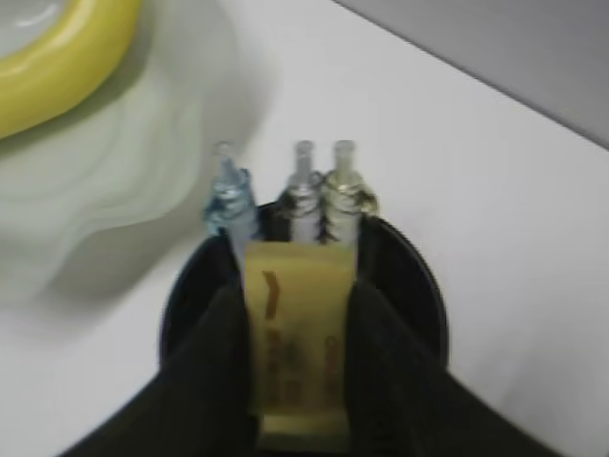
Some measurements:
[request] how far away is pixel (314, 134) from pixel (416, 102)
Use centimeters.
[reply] About 6 cm
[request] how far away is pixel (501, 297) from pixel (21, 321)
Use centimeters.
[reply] About 22 cm
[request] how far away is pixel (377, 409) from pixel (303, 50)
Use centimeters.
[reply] About 25 cm
